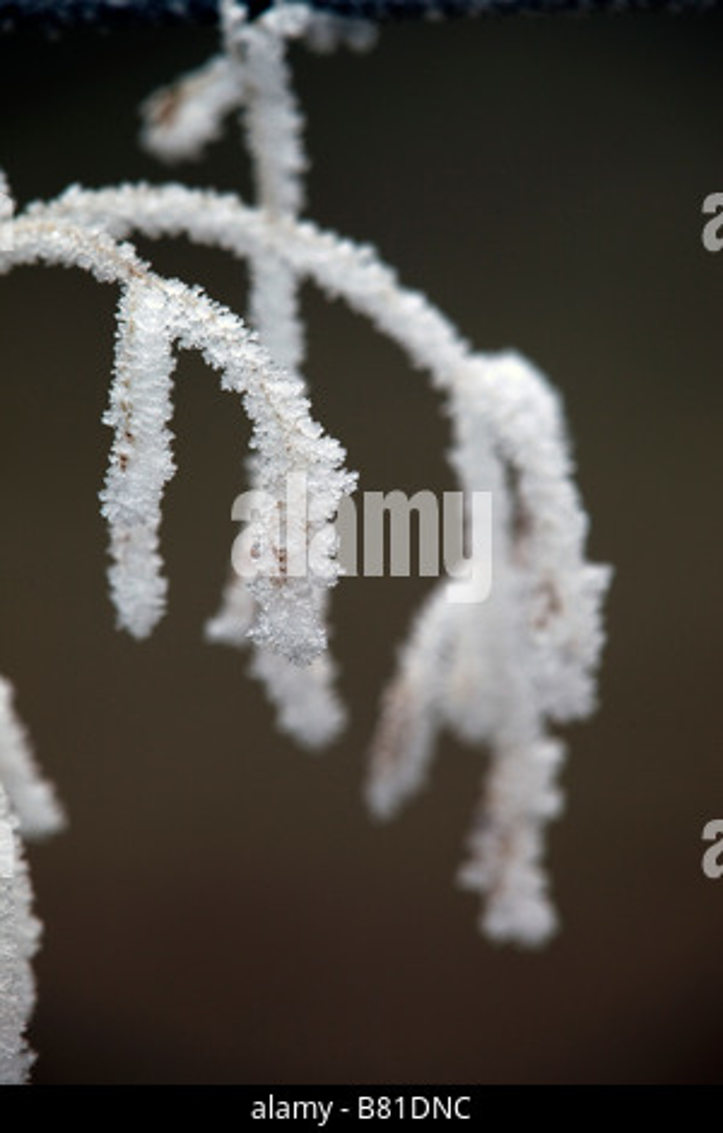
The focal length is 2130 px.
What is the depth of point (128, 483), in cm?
15.6
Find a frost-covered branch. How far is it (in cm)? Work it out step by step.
Pixel: (533, 533)
Edge pixels: (302, 222), (548, 931)
Size in pixels = sqrt((548 - 302)**2 + (931 - 222)**2) = 750 px
True size ~ 6.5 cm
Depth = focal length * true size / size in pixels = 2130 * 6.5 / 750 = 18.5 cm
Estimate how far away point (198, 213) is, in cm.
17.4
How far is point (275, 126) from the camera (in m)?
0.182
